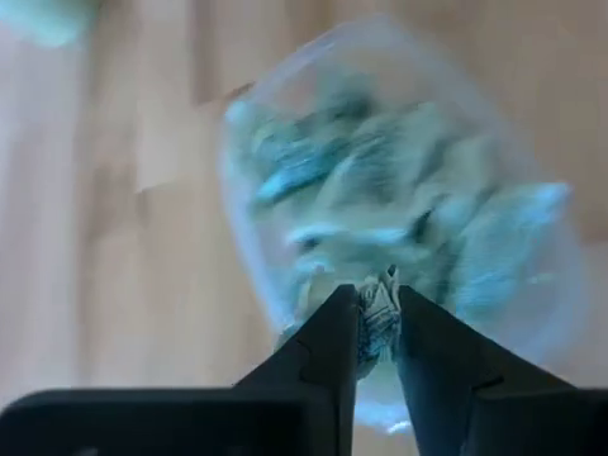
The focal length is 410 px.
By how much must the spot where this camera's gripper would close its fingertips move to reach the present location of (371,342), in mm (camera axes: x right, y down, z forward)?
(-1, 11, 2)

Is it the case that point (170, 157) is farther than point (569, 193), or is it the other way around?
point (170, 157)

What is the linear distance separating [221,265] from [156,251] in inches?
1.85

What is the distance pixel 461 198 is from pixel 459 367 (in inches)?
2.95

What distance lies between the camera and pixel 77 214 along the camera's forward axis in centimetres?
28.0

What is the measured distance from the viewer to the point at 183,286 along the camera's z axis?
0.224 m

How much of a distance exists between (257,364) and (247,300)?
3.1cm

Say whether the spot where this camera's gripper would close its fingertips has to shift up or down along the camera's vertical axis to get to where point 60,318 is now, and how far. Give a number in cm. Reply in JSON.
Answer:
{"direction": "down", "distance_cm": 3.5}

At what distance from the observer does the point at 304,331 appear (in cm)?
7.8

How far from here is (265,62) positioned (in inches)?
9.72

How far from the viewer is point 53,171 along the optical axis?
0.306 meters

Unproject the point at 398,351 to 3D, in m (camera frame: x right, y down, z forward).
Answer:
(0.022, 0.029, 0.094)

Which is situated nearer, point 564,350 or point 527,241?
point 527,241

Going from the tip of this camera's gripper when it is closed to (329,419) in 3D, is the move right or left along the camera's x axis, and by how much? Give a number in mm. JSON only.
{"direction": "left", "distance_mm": 16}

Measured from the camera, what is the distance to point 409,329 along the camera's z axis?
84 mm

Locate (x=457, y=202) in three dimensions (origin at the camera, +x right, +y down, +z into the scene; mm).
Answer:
(48, -8, 125)

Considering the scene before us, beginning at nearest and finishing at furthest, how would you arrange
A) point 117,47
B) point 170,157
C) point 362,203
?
point 362,203 → point 170,157 → point 117,47

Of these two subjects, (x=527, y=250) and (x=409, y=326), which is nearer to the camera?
(x=409, y=326)

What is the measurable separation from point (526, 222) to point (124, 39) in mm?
315

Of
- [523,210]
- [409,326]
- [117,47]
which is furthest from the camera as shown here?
[117,47]

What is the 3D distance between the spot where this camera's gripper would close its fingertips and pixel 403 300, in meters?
0.015

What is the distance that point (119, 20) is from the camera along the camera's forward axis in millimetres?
326

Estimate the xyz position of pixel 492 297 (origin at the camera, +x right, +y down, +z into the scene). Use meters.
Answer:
(0.055, 0.020, 0.116)

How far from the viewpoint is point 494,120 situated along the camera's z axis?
17.5cm

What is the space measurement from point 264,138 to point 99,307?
0.513ft

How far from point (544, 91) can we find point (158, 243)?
8.29 inches

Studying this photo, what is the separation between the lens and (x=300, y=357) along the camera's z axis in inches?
2.64
